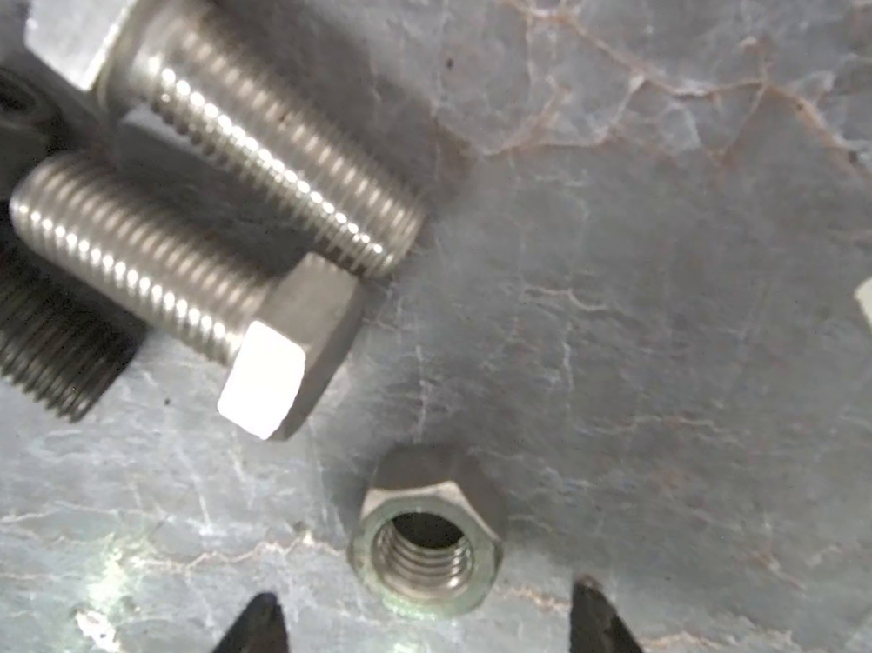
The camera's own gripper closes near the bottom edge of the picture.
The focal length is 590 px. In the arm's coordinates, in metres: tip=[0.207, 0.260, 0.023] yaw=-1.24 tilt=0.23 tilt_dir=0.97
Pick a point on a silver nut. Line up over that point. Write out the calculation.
Silver nut: pixel (424, 532)
Spot straight below the gripper: (444, 612)
Offset right in the image: about -0.005 m
Offset up in the image: about 0.008 m
Image right, in the arm's axes = (cos(yaw), sin(yaw)) = (cos(-1.24), sin(-1.24)) = (0.325, -0.946)
Image up, in the arm's axes = (-sin(yaw), cos(yaw)) = (0.946, 0.325)
Move = offset right * image right + offset up * image up = -0.005 * (0.325, -0.946) + 0.008 * (0.946, 0.325) = (0.006, 0.007) m
New position = tip + move = (0.207, 0.260) + (0.006, 0.007) = (0.213, 0.267) m
Length of the move = sqrt(0.006^2 + 0.007^2) = 0.009 m
Already lined up (within 0.02 m)? 0.009 < 0.02, so yes
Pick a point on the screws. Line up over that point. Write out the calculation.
Screws: pixel (152, 261)
Spot straight below the gripper: (444, 612)
Offset right in the image: about -0.042 m
Offset up in the image: about 0.057 m
Image right, in the arm's axes = (cos(yaw), sin(yaw)) = (cos(-1.24), sin(-1.24)) = (0.325, -0.946)
Image up, in the arm's axes = (-sin(yaw), cos(yaw)) = (0.946, 0.325)
Move = offset right * image right + offset up * image up = -0.042 * (0.325, -0.946) + 0.057 * (0.946, 0.325) = (0.040, 0.058) m
New position = tip + move = (0.207, 0.260) + (0.040, 0.058) = (0.247, 0.318) m
Length of the move = sqrt(0.040^2 + 0.058^2) = 0.070 m
Already lined up (within 0.02 m)? 0.070 >= 0.02, so no
